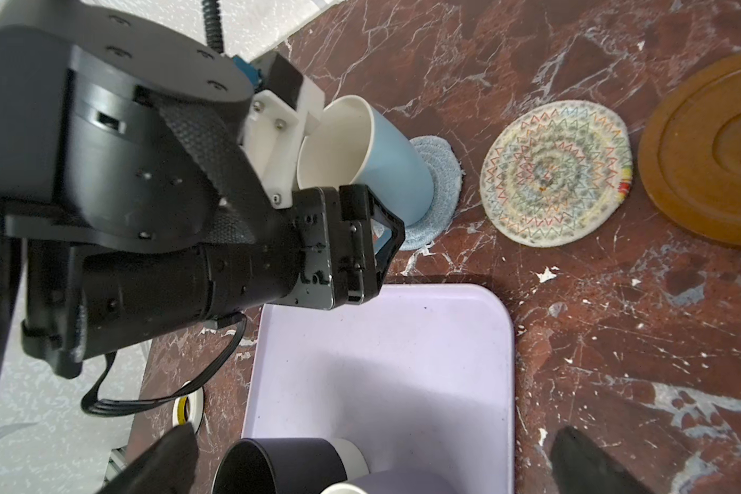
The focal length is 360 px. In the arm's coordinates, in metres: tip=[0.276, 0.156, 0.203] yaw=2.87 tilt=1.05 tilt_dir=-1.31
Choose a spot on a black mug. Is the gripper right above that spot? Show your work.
Black mug: at (270, 466)
Where the gripper would land: (565, 410)
Gap right in the picture ≈ -0.163 m
Gap up in the picture ≈ -0.032 m
Picture right, in the arm's axes = (cos(yaw), sin(yaw)) = (cos(2.87), sin(2.87)) = (-0.963, 0.268)
Picture up, in the arm's axes = (-sin(yaw), cos(yaw)) = (-0.268, -0.963)
Move = gap right × picture right + gap up × picture up = -0.163 × (-0.963, 0.268) + (-0.032) × (-0.268, -0.963) = (0.166, -0.013) m
Goal = tip + move = (0.276, 0.156) + (0.166, -0.013) = (0.442, 0.143) m
Distance to move = √(0.166² + (-0.013)²) = 0.167 m
Lined up (within 0.02 m)? 0.167 ≥ 0.02, so no
